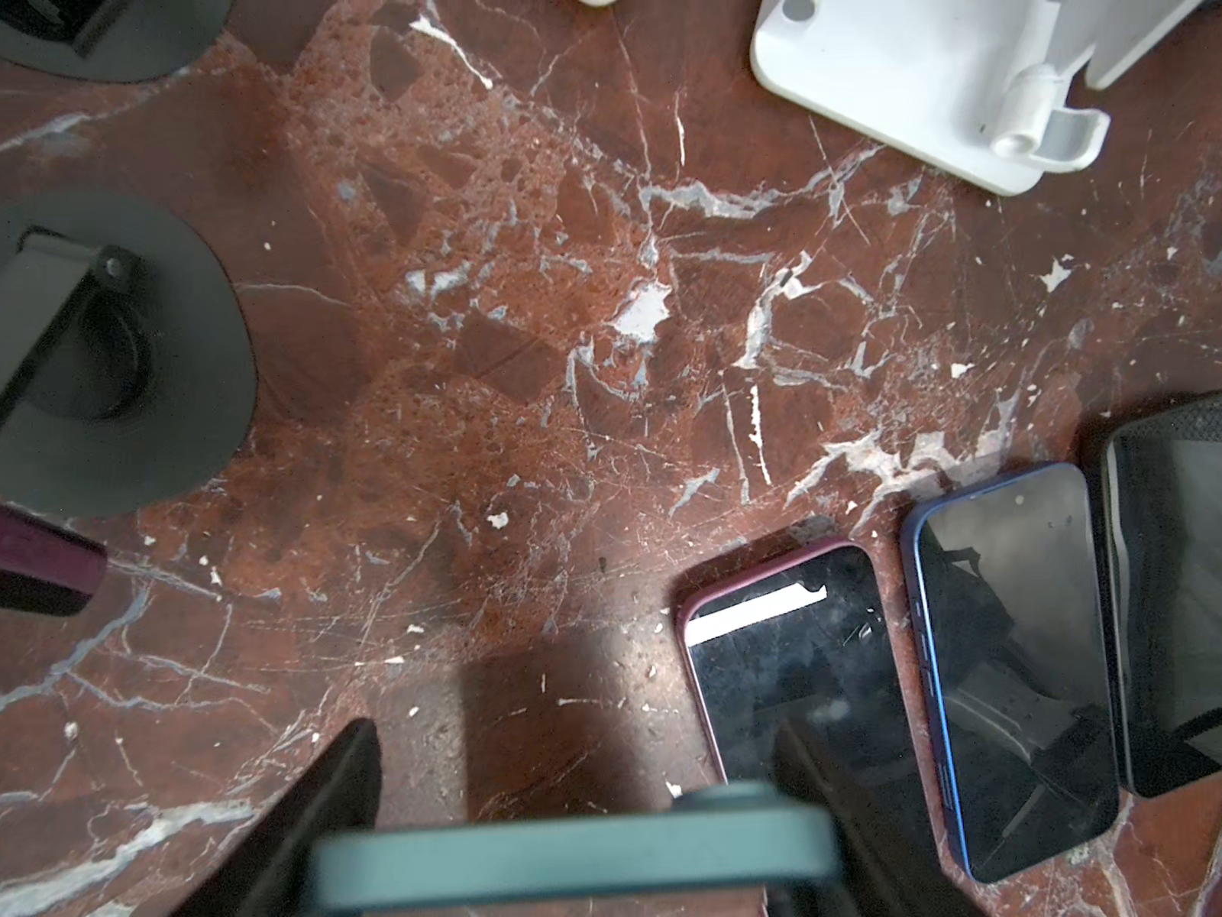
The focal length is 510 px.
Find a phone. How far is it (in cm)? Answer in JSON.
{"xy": [1000, 542], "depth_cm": 18.4}
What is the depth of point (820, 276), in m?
0.175
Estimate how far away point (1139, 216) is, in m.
0.192
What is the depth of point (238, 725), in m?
0.159
